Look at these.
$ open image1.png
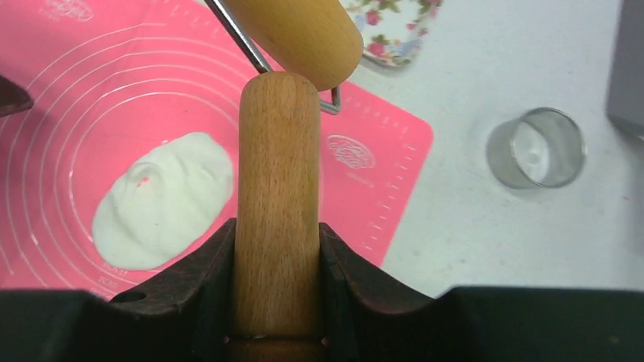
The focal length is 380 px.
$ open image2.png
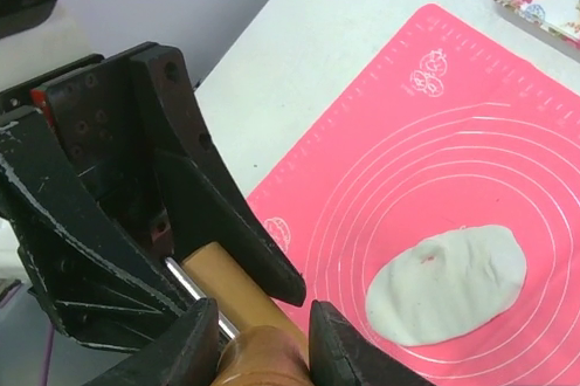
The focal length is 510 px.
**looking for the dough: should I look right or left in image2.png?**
right

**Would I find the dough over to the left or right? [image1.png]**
left

